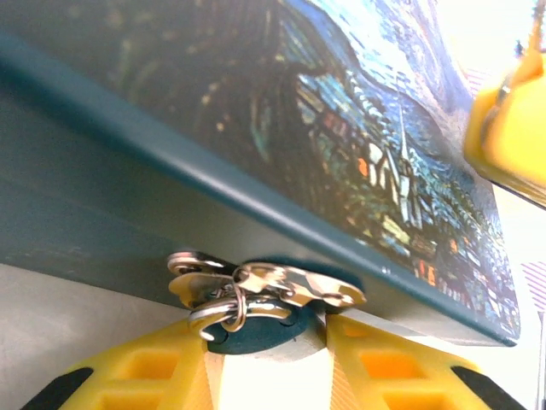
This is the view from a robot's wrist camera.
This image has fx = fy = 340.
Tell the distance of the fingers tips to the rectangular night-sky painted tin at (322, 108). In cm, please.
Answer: approximately 6.5 centimetres
